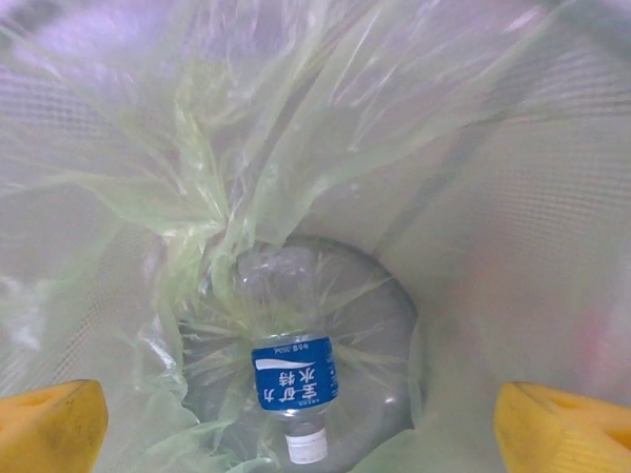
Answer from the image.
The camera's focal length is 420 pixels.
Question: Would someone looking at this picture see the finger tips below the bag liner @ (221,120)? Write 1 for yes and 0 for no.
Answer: 1

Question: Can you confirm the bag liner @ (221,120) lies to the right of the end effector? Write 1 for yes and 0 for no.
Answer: 0

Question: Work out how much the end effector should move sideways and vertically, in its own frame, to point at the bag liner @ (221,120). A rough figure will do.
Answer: 3cm left / 3cm up

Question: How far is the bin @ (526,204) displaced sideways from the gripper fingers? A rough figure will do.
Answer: 9cm right

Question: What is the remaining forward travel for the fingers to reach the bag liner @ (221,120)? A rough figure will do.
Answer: 11cm

